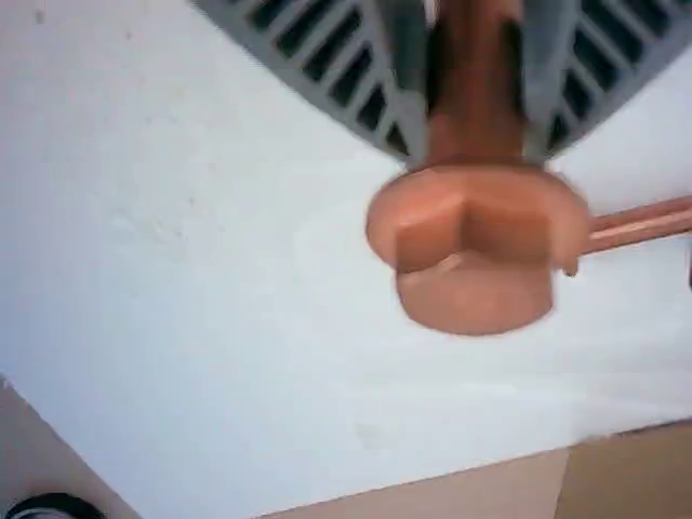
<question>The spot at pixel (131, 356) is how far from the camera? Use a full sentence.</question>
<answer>The spot at pixel (131, 356) sits 13.6 in from the camera.</answer>
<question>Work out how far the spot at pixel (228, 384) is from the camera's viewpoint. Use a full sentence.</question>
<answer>From where the picture was taken, the spot at pixel (228, 384) is about 13.9 in away.</answer>
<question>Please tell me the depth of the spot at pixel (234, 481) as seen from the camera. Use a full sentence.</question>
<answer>The distance between the lens and the spot at pixel (234, 481) is 14.5 in.</answer>
